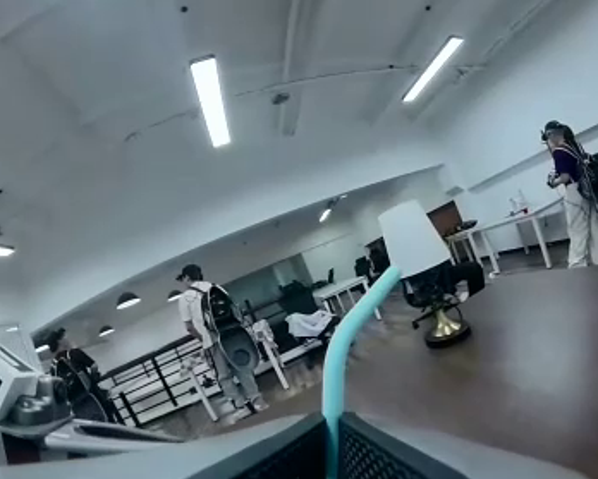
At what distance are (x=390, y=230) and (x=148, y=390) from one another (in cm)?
480.9

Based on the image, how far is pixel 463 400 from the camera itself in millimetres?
318

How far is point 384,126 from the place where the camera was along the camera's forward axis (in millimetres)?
4440

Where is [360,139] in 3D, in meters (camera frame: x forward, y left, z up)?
(4.354, -1.001, 1.734)

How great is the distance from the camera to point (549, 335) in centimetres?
34.0

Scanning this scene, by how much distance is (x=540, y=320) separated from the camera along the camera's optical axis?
40.6 cm

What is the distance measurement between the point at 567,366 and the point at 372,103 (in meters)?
4.628

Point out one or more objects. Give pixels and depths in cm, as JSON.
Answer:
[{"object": "straw", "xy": [339, 369], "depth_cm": 9.6}]

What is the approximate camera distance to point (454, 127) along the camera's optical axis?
400.3 centimetres

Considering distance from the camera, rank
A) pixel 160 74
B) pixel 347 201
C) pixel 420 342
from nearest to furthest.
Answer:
pixel 420 342 → pixel 160 74 → pixel 347 201

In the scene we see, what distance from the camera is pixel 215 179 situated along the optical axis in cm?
402.1

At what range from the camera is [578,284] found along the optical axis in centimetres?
44.3

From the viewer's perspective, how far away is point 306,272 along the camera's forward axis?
16.139 feet

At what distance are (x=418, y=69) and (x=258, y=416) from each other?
13.706 ft

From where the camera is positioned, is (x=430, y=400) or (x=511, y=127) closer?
(x=430, y=400)

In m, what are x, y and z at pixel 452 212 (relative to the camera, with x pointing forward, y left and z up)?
(4.618, -2.985, 0.635)

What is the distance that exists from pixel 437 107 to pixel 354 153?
184.5 cm

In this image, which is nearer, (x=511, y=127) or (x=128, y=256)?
(x=511, y=127)
